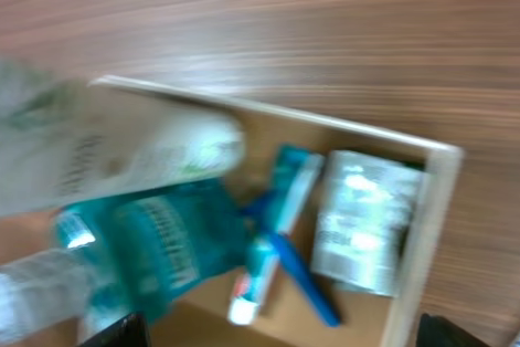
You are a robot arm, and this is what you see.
Query: If the camera turned toward the white bottle @ <101, 142> and badly overshot, from which edge of the view would the white bottle @ <101, 142> leave, left or right?
Result: right
Query: If a spotlight crossed the photo starting at the left edge, would it light the white bottle @ <101, 142> after or before lighting the centre?
Result: before
